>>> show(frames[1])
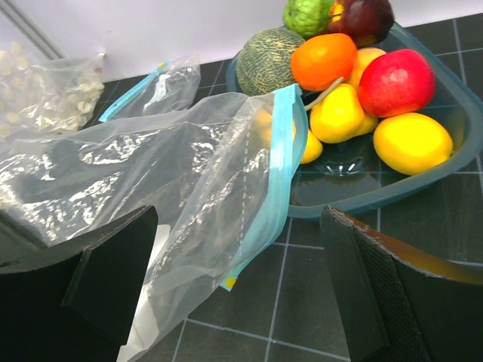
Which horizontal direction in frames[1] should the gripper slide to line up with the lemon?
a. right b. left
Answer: a
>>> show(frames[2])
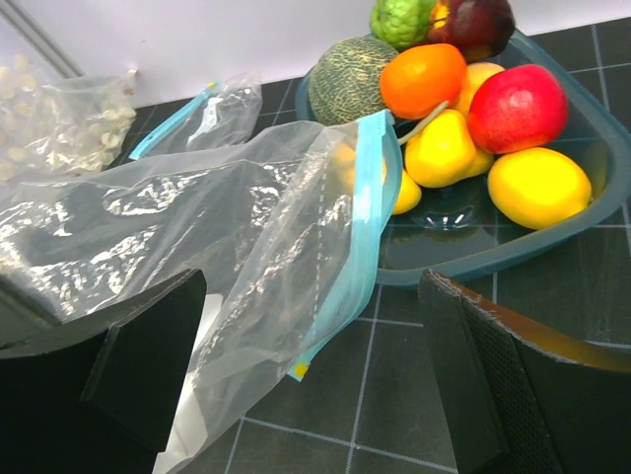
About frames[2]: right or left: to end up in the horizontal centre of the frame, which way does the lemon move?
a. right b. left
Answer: b
